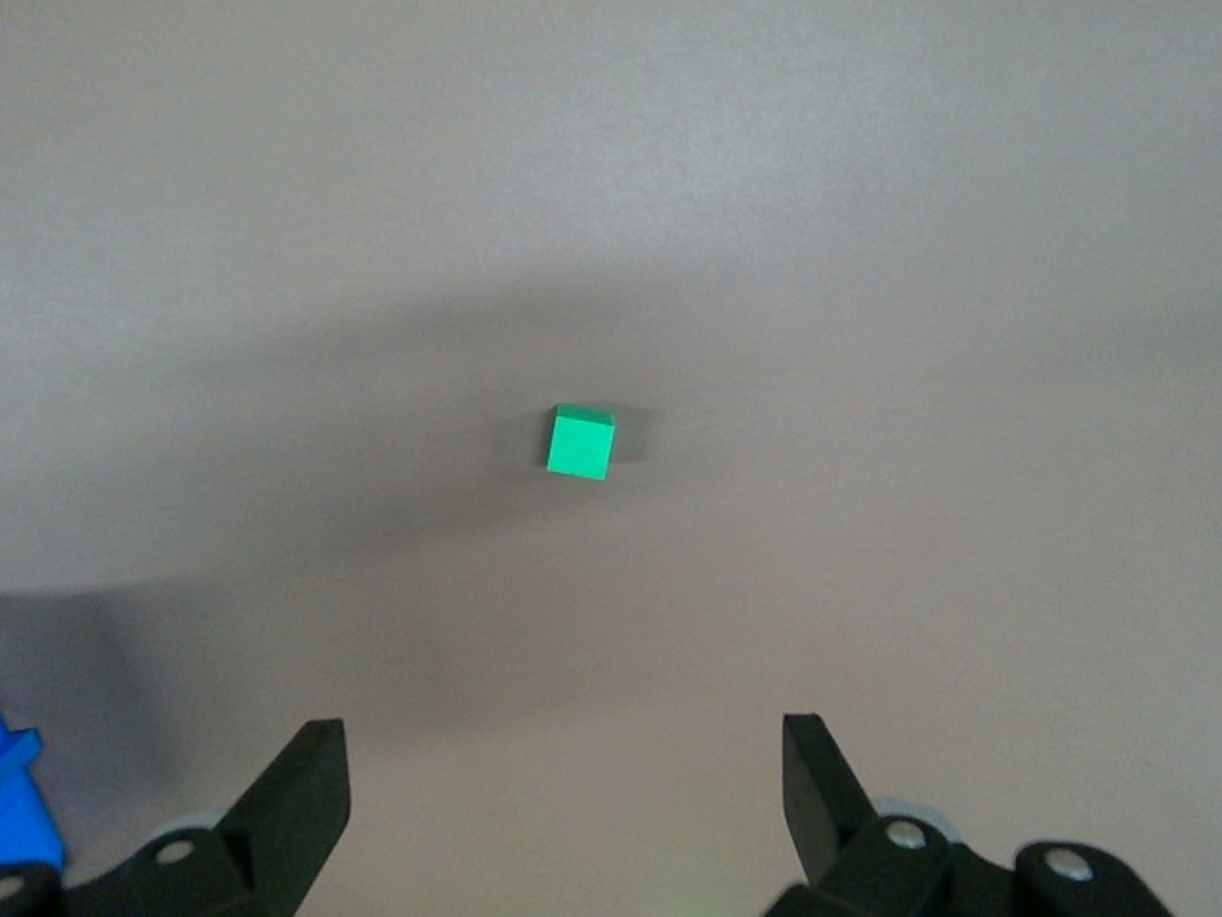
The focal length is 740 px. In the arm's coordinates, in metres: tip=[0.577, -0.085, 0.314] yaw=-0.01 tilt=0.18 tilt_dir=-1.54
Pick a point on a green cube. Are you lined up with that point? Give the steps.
Green cube: at (583, 434)
Spot straight below the gripper: (588, 409)
Gap right in the image ≈ -0.004 m
Gap up in the image ≈ -0.011 m
Image right, in the arm's axes = (cos(yaw), sin(yaw)) = (cos(-0.01), sin(-0.01)) = (1.000, -0.010)
Image up, in the arm's axes = (-sin(yaw), cos(yaw)) = (0.010, 1.000)
Move = gap right × image right + gap up × image up = -0.004 × (1.000, -0.010) + (-0.011) × (0.010, 1.000) = (-0.004, -0.011) m
New position = tip + move = (0.577, -0.085) + (-0.004, -0.011) = (0.573, -0.096) m
Length of the move = √((-0.004)² + (-0.011)²) = 0.012 m
Lined up (within 0.02 m)? 0.012 < 0.02, so yes
